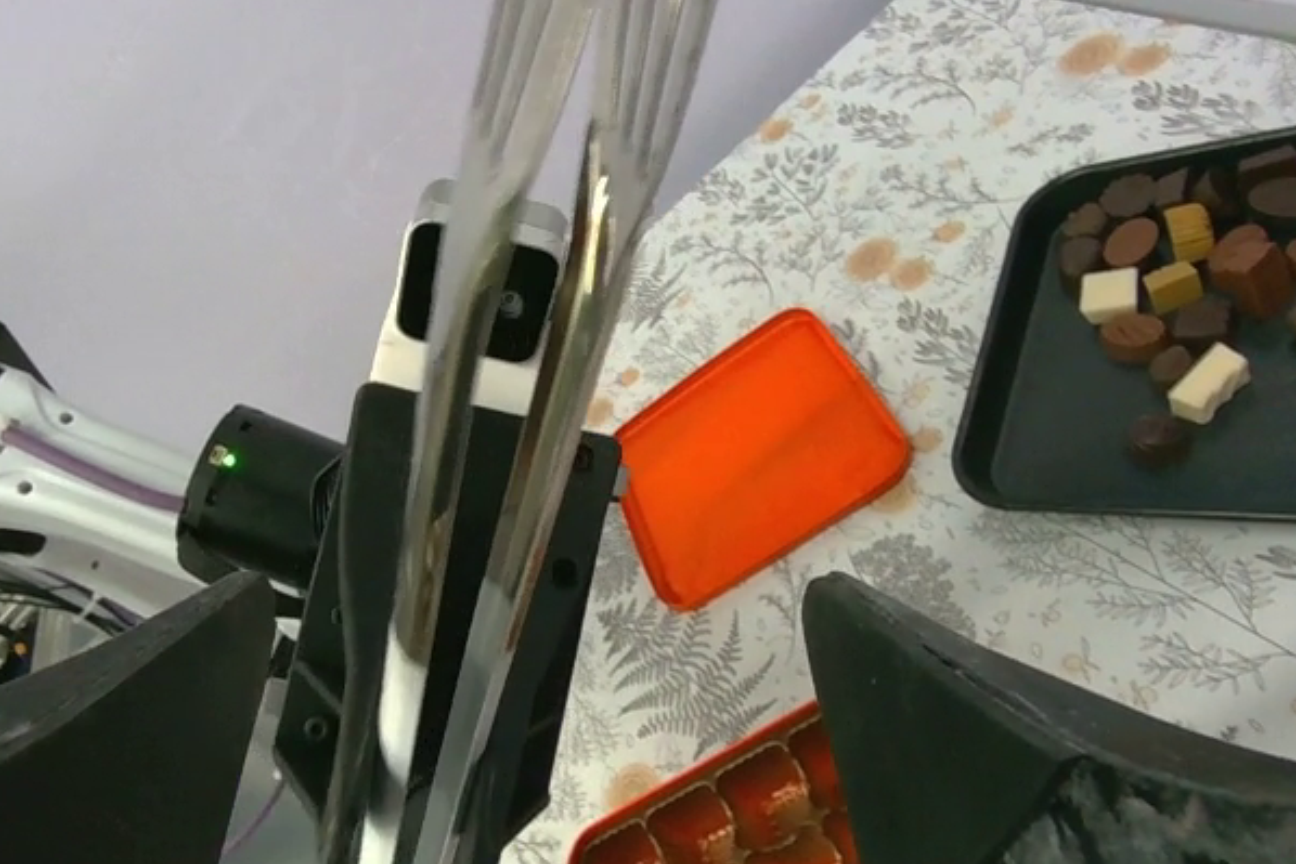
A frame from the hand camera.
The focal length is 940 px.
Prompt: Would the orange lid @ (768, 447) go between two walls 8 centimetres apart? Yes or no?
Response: No.

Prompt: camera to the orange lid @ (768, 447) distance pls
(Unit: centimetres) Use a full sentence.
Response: The orange lid @ (768, 447) appears at a camera distance of 64.2 centimetres.

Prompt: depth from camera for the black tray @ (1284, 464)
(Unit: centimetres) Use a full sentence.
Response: The estimated depth of the black tray @ (1284, 464) from the camera is 43.6 centimetres.

